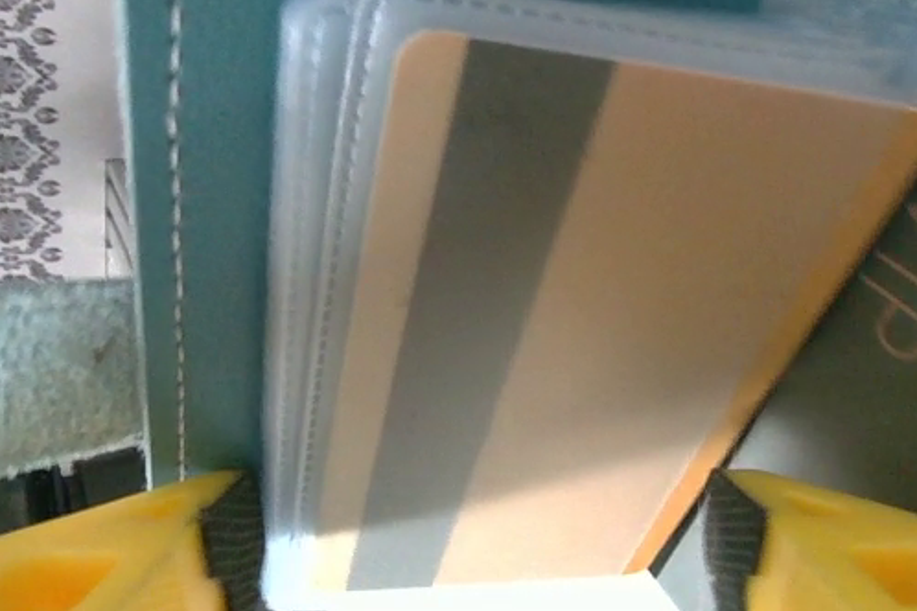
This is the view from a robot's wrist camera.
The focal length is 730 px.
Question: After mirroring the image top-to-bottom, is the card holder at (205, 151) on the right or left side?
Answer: left

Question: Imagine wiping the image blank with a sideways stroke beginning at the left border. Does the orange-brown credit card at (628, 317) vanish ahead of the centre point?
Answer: no

